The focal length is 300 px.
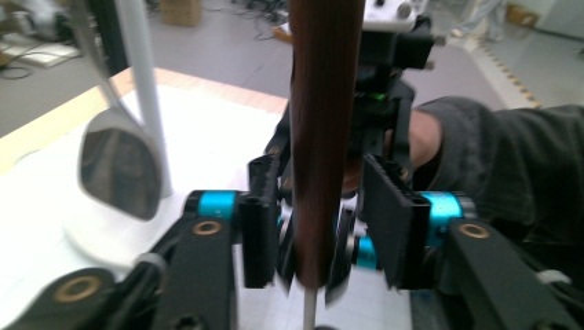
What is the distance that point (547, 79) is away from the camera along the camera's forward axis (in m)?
2.524

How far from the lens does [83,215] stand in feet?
1.069

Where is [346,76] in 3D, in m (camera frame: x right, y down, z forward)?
(0.013, -0.021, 0.071)

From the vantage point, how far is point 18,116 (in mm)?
1347

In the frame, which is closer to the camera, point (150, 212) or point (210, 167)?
point (150, 212)

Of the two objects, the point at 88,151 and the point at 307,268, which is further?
the point at 88,151

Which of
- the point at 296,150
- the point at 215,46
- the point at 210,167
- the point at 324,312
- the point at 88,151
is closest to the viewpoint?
the point at 296,150

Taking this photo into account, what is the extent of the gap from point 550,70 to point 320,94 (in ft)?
11.931

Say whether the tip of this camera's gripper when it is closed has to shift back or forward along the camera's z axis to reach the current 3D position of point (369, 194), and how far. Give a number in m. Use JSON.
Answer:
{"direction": "back", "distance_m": 0.021}

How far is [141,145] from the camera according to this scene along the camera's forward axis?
9.90 inches

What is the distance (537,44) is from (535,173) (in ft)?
13.761

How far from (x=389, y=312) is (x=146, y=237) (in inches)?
10.54

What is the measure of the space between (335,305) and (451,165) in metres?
0.178

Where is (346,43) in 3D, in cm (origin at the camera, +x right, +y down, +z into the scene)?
(1.2, -2.7, 6.6)

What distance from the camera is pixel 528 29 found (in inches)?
144.30

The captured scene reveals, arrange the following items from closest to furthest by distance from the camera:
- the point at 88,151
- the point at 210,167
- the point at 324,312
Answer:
the point at 88,151, the point at 324,312, the point at 210,167

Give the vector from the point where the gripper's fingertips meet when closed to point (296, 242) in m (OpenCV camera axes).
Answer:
(-0.008, 0.026, 0.014)

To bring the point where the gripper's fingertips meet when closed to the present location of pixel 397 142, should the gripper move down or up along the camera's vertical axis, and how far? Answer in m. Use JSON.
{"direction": "up", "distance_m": 0.019}

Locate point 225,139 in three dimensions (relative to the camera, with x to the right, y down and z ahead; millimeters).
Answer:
(-108, -41, 483)

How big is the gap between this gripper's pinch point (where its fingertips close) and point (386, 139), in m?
0.074

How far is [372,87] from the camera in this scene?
16.4 cm

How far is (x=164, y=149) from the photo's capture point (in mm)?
325

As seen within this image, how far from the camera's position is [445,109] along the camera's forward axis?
26.4cm

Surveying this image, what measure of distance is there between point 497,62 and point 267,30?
2095 millimetres

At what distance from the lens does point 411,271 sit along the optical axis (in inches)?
2.90

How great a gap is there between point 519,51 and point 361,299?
3.819m

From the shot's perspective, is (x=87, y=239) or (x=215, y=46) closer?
(x=87, y=239)
